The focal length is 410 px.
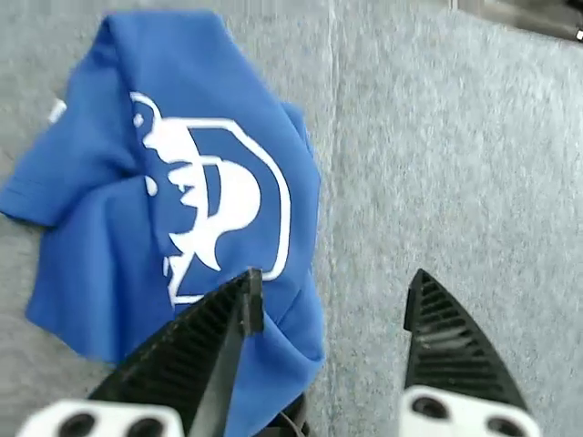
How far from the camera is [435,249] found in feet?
1.067

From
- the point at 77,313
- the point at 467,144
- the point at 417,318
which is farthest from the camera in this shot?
the point at 467,144

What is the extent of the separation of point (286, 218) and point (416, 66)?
18.7 centimetres

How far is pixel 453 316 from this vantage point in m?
0.106

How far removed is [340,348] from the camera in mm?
290

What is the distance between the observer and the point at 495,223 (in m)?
0.349

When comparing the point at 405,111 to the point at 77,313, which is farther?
the point at 405,111

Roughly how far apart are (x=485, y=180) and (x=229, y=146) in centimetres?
23.1

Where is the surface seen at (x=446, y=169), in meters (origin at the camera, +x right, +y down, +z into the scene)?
(0.132, -0.036, 0.334)

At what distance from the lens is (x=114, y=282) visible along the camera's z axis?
227 mm

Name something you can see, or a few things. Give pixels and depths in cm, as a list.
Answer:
- blue shirt (109, 209): 22.6 cm

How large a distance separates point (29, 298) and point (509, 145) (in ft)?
1.230

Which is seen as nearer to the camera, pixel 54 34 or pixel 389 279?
pixel 54 34

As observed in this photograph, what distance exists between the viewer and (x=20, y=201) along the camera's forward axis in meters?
0.222

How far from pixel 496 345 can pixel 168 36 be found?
333 mm

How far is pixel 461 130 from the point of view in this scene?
0.343 metres

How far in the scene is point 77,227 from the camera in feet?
0.730

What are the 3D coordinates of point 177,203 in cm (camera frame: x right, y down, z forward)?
(-5.6, -0.6, 22.4)
